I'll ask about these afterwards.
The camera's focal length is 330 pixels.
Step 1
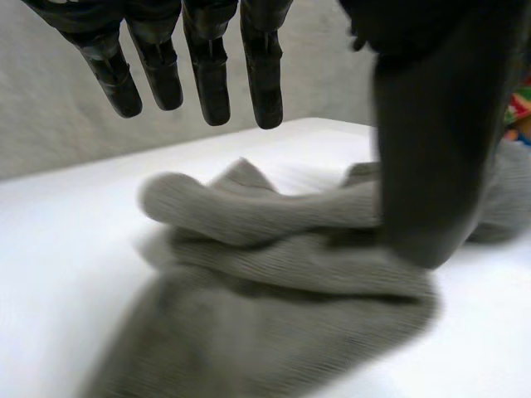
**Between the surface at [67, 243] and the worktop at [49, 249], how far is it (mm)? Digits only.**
18

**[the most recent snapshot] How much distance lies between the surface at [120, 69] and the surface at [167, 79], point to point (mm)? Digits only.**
21

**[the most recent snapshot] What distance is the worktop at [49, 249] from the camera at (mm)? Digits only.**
355

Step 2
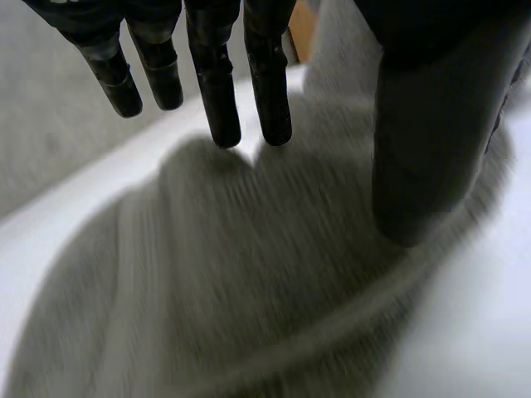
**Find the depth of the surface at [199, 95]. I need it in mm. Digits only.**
917

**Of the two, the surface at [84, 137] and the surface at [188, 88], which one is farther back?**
surface at [188, 88]

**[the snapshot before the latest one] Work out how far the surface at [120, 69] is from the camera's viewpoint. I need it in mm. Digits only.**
137

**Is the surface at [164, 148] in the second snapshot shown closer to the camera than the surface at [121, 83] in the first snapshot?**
No.

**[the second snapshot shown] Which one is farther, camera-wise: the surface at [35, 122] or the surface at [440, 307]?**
surface at [35, 122]

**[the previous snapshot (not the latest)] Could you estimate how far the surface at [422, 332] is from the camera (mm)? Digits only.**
220

